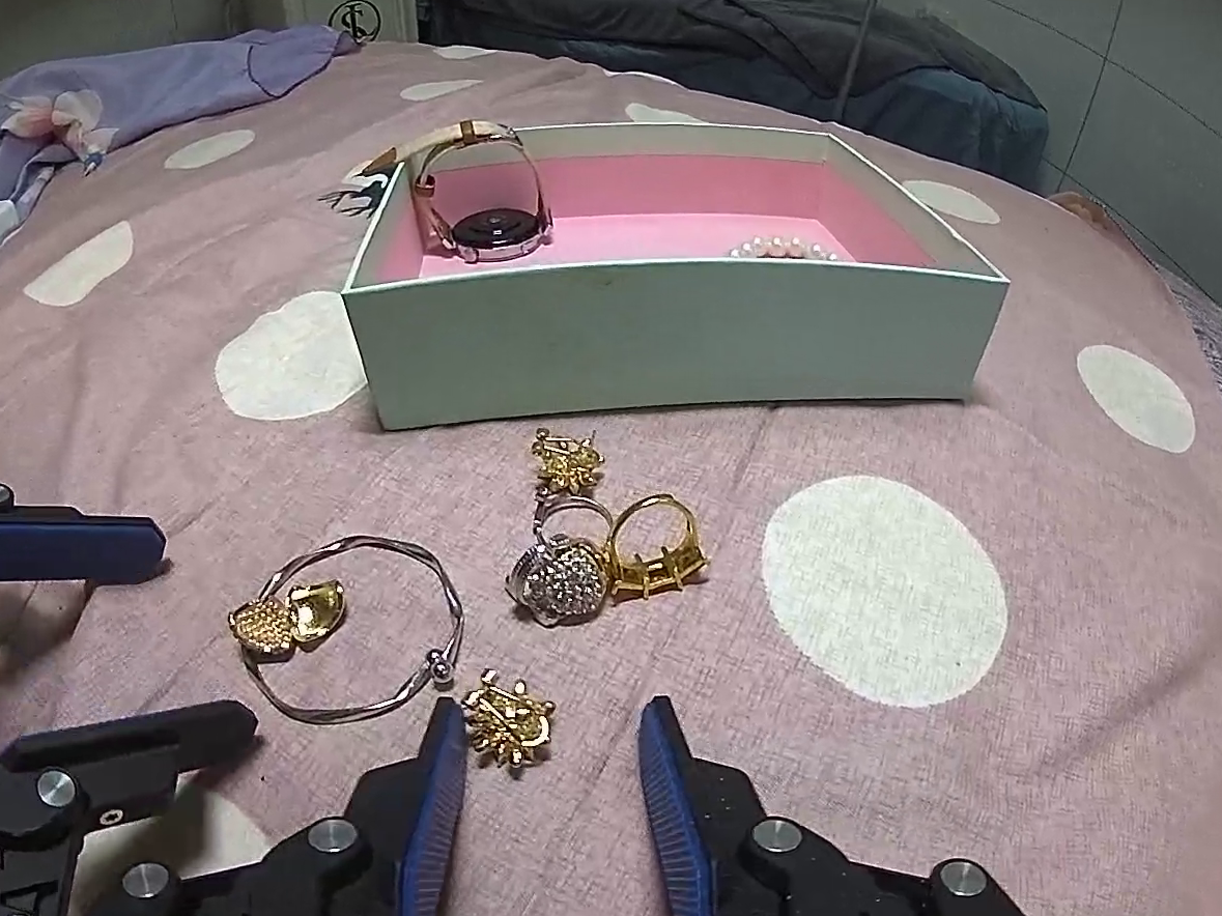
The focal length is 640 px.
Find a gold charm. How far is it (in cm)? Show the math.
Pixel: (508, 724)
Endpoints: (489, 754), (525, 681)
Span in the image = √((525 − 489)² + (754 − 681)²) = 81 px
True span ≈ 1.7 cm
Depth = focal length × true span ÷ span in the image = 640 × 1.7 ÷ 81 = 13.4 cm
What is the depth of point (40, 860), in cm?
6.5
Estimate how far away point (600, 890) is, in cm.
10.6
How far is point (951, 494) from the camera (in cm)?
16.0
